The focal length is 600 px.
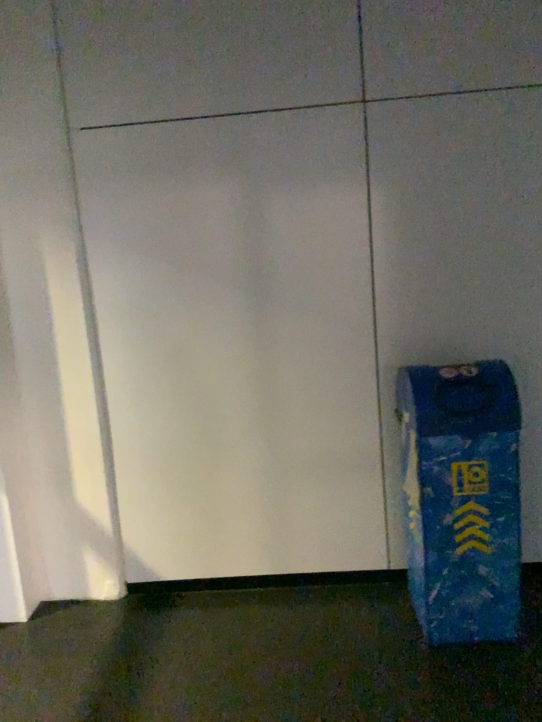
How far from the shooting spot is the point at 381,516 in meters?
2.76

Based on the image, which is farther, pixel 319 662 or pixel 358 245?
pixel 358 245

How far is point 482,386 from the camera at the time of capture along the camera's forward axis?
2197 mm

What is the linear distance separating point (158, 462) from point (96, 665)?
33.5 inches

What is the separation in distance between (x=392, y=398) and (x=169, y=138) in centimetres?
146

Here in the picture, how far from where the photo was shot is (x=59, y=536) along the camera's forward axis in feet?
9.27

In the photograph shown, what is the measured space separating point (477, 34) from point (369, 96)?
1.61ft

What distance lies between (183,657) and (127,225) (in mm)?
1794

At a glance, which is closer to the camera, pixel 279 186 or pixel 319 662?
pixel 319 662

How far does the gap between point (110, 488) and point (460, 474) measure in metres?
1.57

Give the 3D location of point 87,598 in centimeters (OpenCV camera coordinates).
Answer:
(-87, 117, 286)

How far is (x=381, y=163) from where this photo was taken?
251 centimetres

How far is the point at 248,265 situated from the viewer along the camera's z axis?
262 cm

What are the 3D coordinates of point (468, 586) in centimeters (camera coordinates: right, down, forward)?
(76, 89, 229)

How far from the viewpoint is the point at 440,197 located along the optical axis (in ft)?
8.28

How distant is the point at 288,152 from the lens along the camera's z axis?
2.53m

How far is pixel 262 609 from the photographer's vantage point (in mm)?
2721

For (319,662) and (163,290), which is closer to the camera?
(319,662)

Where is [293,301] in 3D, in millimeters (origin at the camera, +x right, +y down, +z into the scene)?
(105, -225, 2631)

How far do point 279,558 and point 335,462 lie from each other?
1.77ft

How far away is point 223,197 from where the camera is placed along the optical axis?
258 cm
